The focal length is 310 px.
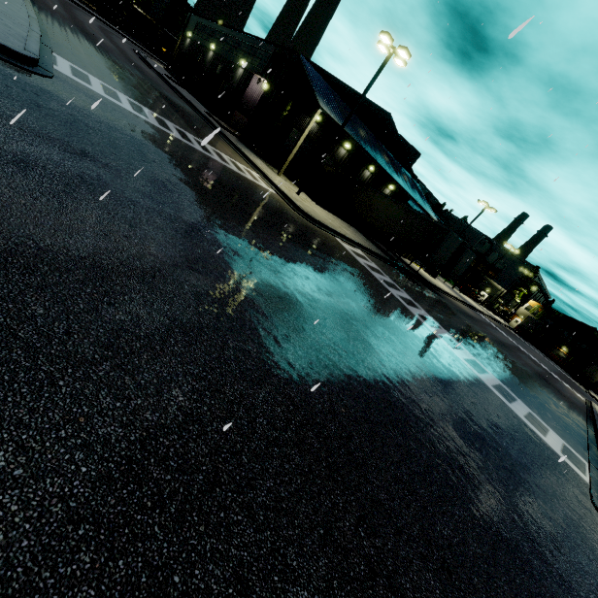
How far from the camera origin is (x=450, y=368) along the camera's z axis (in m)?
10.7

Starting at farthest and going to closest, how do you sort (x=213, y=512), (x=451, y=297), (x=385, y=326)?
(x=451, y=297) → (x=385, y=326) → (x=213, y=512)

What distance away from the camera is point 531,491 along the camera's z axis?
672 cm

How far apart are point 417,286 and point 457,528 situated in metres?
21.2

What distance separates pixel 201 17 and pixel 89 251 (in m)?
49.8

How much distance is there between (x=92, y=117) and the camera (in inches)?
337

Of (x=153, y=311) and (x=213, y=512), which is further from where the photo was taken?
(x=153, y=311)

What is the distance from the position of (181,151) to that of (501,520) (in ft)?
45.1

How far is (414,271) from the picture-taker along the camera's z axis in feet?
96.9

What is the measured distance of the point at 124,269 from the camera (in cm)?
428

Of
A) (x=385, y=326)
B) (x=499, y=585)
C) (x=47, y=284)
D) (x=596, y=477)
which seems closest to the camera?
(x=47, y=284)

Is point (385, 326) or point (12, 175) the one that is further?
point (385, 326)

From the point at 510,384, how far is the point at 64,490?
17612mm

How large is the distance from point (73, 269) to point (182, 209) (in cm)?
400

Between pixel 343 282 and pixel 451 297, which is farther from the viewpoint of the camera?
pixel 451 297

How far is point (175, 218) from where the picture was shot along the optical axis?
21.7 ft

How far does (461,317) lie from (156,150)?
24244 mm

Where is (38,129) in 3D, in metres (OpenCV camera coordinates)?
(-5.10, -3.32, 6.01)

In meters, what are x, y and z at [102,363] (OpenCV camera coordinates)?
(-1.89, 0.62, 2.98)

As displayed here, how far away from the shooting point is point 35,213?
4.07 meters

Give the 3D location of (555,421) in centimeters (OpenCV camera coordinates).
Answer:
(1195, 570, 1461)

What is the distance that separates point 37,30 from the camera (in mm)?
11781

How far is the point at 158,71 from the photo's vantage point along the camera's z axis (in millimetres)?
34071
